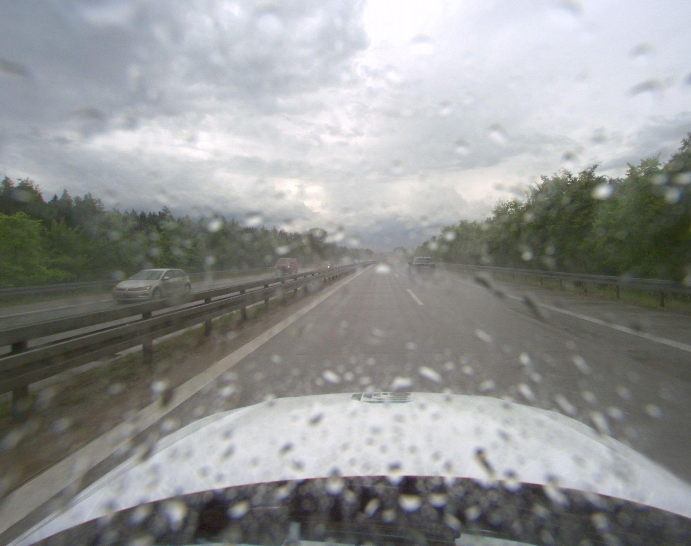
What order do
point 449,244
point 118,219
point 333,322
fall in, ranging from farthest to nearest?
point 449,244, point 118,219, point 333,322

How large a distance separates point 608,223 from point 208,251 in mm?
38790

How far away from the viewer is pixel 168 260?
34735 mm

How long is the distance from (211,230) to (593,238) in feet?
121

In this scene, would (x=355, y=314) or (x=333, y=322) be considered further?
(x=355, y=314)

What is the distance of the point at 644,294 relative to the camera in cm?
1343

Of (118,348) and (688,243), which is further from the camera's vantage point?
(688,243)

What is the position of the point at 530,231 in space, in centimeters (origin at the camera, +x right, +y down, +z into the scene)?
(1214, -272, 2272)

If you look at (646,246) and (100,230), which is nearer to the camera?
(646,246)

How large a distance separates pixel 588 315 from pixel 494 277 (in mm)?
16474

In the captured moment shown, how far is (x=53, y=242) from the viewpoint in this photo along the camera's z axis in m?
23.1

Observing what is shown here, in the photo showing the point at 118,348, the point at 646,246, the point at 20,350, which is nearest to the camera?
the point at 20,350

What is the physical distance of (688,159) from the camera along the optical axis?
1237cm

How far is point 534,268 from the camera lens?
26968mm

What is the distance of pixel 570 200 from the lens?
784 inches

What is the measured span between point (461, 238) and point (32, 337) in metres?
51.6

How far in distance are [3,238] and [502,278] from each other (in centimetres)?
2788

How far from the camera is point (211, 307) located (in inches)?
294

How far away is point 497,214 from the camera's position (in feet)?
95.7

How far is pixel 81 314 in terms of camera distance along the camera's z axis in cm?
463

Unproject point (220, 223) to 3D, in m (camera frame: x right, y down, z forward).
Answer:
(-14.41, -5.76, 43.85)

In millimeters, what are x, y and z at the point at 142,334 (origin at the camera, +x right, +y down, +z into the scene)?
(-2750, 821, 5339)

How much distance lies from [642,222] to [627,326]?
10340 millimetres
